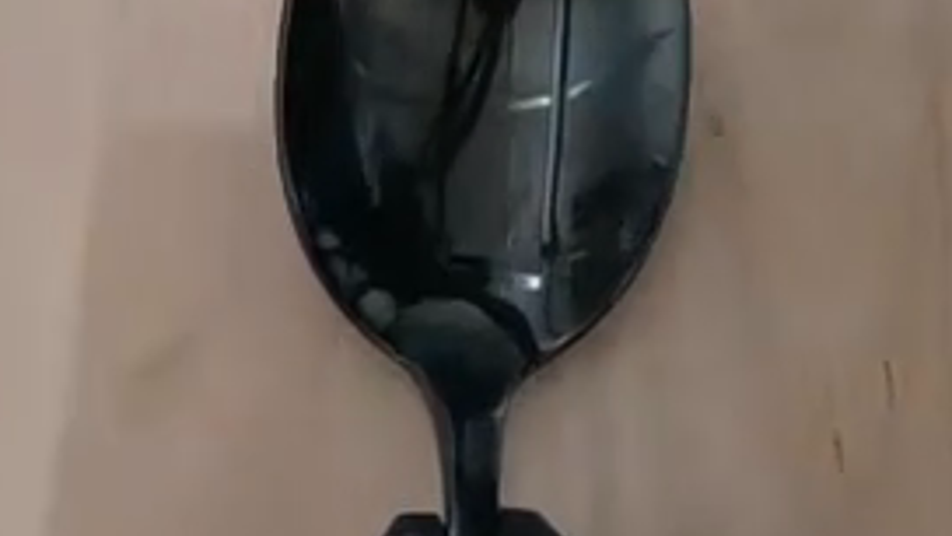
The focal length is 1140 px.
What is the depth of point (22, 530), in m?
0.121
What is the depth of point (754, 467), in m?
0.109
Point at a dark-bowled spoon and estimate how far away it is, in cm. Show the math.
Position in the image: (484, 54)
Endpoints: (285, 178), (673, 178)
Size in pixels = 673 - 285 = 388 px
Physical size: about 3.8 cm
Distance from the camera = focal length * physical size / size in pixels = 1140 * 3.8 / 388 = 11.2 cm
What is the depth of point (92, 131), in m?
0.131
